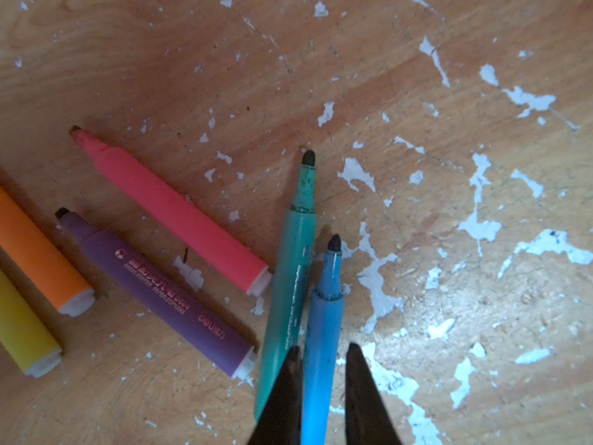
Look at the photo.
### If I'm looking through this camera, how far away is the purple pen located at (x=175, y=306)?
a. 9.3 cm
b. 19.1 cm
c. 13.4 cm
c. 13.4 cm

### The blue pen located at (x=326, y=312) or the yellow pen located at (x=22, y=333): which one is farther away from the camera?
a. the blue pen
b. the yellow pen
b. the yellow pen

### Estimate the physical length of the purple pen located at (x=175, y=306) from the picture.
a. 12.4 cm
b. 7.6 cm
a. 12.4 cm

